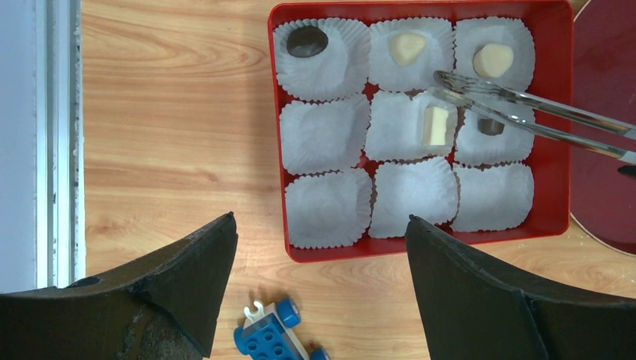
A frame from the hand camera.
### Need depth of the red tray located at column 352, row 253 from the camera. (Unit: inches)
11.0 inches

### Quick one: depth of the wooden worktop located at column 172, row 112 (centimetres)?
29.4 centimetres

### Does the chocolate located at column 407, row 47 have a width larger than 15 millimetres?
yes

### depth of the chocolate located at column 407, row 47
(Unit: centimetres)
29.2 centimetres

